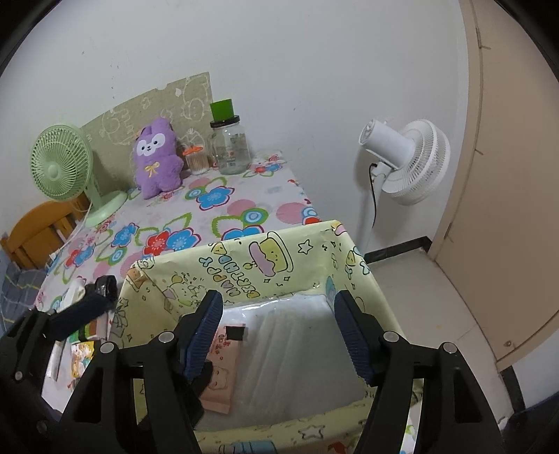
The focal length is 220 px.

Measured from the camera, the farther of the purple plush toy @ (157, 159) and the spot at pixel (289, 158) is the spot at pixel (289, 158).
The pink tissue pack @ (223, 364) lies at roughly 16.9 cm from the camera.
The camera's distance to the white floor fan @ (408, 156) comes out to 49.8 cm.
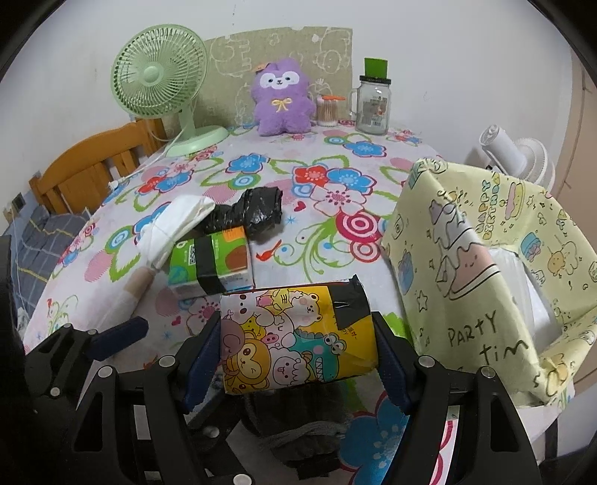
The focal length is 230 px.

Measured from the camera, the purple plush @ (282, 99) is 41.6 cm away.
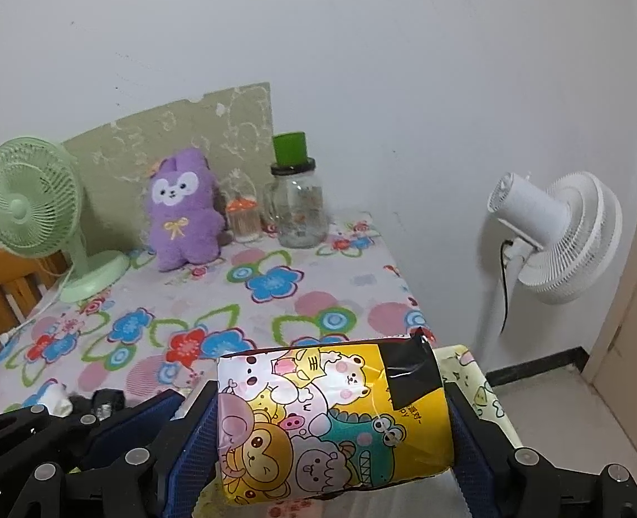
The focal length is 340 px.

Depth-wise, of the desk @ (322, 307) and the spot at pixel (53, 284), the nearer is the desk @ (322, 307).
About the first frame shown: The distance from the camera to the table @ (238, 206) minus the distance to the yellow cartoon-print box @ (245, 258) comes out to 21.5 cm.
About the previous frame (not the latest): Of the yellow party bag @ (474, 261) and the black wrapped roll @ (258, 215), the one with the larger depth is the black wrapped roll.
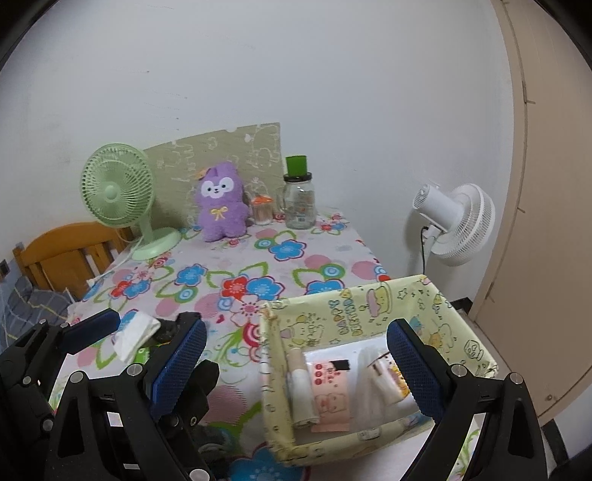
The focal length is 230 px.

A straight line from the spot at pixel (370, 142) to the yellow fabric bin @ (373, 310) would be 58.7 cm long.
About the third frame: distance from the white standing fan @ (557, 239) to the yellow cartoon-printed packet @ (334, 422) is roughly 63.9 cm
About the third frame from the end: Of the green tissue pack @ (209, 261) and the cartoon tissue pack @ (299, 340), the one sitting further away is the green tissue pack.
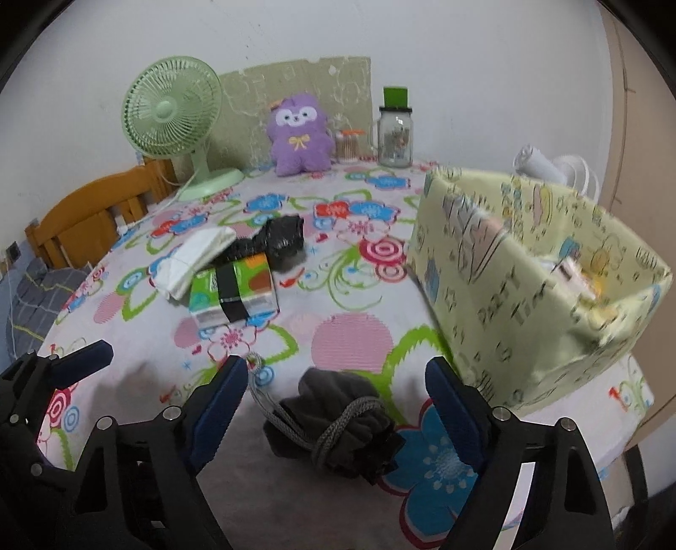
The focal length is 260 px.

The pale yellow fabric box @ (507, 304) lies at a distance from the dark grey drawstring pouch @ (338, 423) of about 8.9 cm.
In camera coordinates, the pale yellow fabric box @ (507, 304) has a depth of 9.3 cm.
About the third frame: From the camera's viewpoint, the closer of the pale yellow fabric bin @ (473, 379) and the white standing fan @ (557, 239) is the pale yellow fabric bin.
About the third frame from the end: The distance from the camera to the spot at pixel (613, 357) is 84.3 cm.
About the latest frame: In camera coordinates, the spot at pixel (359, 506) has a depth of 9.8 cm.
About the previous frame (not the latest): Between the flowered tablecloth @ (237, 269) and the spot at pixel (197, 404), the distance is 39.4 cm.
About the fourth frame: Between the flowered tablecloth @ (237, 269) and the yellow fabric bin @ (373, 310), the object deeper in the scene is the flowered tablecloth.
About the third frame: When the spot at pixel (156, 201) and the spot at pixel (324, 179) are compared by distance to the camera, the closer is the spot at pixel (156, 201).
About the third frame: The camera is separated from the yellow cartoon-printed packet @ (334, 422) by 9.2 cm.
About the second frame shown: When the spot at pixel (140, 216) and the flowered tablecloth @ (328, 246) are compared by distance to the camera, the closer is the flowered tablecloth @ (328, 246).
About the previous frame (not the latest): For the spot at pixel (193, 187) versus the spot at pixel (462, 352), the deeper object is the spot at pixel (193, 187).
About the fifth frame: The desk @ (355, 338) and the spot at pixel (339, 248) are 12.0 cm apart.
